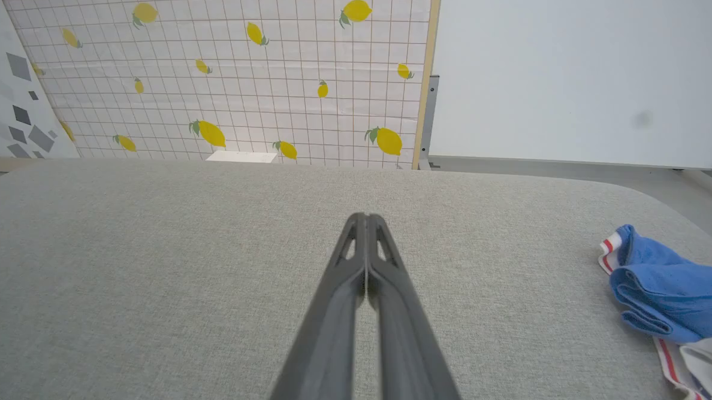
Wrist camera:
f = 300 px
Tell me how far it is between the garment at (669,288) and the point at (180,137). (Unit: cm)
112.5 cm
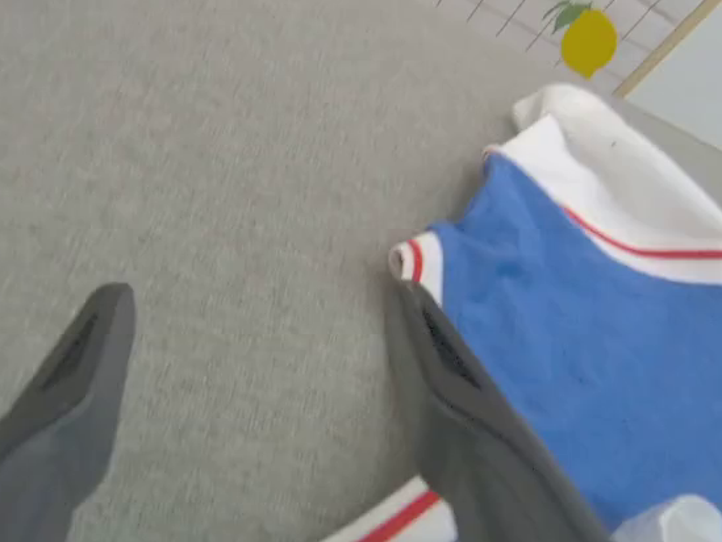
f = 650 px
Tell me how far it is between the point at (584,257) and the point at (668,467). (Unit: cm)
9.1 cm
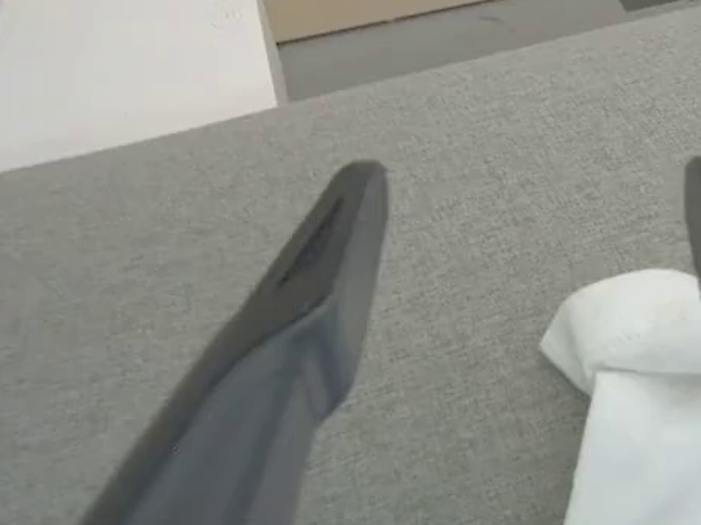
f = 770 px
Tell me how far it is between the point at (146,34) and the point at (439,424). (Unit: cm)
52.7 cm
